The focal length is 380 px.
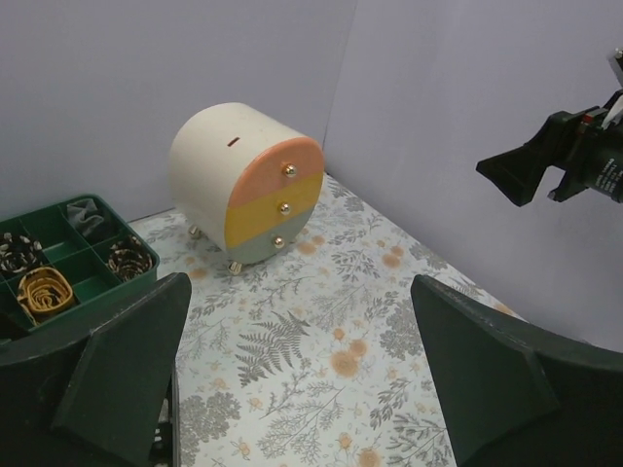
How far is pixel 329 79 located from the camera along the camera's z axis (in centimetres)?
92.2

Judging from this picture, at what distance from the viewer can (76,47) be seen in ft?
1.774

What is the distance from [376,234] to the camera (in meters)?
0.866

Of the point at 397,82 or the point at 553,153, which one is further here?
the point at 397,82

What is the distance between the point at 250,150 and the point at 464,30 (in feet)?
1.523

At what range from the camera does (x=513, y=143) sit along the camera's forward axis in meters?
0.695

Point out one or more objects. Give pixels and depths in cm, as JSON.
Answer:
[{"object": "green compartment tray", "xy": [96, 283], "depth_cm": 62.6}, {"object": "round cream drawer box", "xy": [248, 179], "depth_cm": 55.6}]

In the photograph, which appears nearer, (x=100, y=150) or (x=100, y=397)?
(x=100, y=397)

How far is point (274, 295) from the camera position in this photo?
68.5 cm

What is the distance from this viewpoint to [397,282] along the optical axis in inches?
30.07

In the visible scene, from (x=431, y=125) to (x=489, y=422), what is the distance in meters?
0.798

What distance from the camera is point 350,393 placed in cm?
56.8

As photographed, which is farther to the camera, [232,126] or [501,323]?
[232,126]

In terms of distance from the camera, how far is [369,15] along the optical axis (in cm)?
82.0

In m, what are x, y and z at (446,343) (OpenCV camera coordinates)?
(0.043, 0.032, 0.115)

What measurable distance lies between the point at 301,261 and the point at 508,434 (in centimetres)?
68.4

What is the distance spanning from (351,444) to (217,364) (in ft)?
0.723

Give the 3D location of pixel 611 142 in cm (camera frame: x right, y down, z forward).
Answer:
(28.8, -8.8, 35.3)
